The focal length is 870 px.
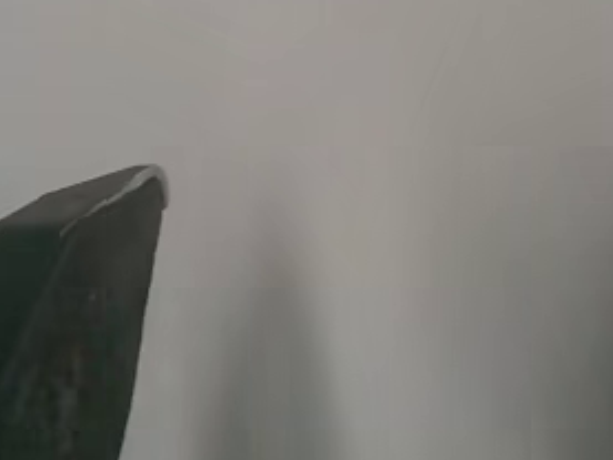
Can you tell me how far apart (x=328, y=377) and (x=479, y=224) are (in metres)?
0.03

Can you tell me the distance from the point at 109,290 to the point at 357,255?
55 millimetres

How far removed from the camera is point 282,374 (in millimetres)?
129

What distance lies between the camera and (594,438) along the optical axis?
116 millimetres

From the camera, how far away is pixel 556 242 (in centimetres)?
12.7

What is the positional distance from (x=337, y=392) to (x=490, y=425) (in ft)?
0.07

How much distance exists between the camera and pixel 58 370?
73 mm

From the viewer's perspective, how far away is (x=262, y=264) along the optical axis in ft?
0.44

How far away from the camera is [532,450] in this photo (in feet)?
0.39

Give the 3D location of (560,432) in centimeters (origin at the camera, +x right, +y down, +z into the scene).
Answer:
(3.4, 2.7, 11.8)

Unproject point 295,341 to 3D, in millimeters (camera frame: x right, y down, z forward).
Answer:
(-1, 16, 130)

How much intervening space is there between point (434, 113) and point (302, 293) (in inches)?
1.40

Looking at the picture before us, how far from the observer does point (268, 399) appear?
127 millimetres

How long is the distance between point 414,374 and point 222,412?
2.7 cm

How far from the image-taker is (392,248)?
132mm

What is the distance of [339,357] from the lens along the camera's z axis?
128 mm

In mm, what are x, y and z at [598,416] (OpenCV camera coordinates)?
(39, 25, 117)
